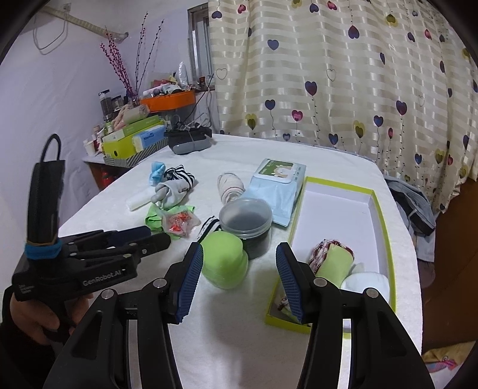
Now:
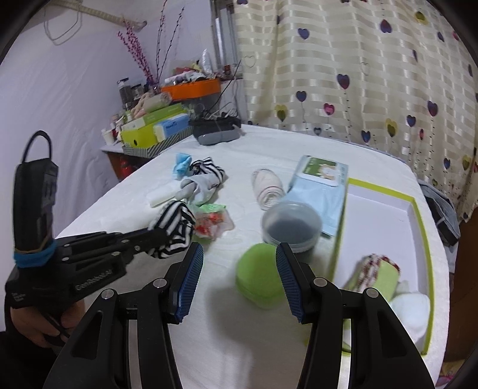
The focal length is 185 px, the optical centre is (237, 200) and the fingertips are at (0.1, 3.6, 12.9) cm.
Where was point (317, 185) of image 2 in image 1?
[271, 183]
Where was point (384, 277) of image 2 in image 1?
[336, 259]
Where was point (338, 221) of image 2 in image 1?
[292, 213]
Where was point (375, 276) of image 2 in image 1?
[324, 257]
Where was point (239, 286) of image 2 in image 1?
[205, 270]
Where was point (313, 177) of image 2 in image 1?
[268, 176]
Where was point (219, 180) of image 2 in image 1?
[189, 185]
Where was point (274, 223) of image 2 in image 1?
[231, 216]
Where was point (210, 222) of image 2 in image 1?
[181, 220]
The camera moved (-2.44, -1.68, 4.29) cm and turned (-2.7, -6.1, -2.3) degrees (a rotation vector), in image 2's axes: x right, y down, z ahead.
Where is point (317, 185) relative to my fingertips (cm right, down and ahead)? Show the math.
Same point in image 1: (271, 183)
Lens distortion: too large to triangulate
Depth by eye ≈ 23.1 cm
Right of the camera ≈ 10.7 cm
Down from the camera ≈ -2.0 cm
Offset = (right, down, depth) - fingertips = (10.7, -2.0, 23.1) - (0.1, 3.6, 12.9) = (10.6, -5.6, 10.2) cm
Between the fingers? no
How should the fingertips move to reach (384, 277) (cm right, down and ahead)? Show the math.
Same point in image 1: (336, 259)
Lens distortion: too large to triangulate
Depth by eye ≈ 13.5 cm
Right of the camera ≈ 15.6 cm
Down from the camera ≈ 8.2 cm
Offset = (right, down, depth) - fingertips = (15.6, 8.2, 13.5) - (0.1, 3.6, 12.9) = (15.5, 4.6, 0.6) cm
Between the fingers? no
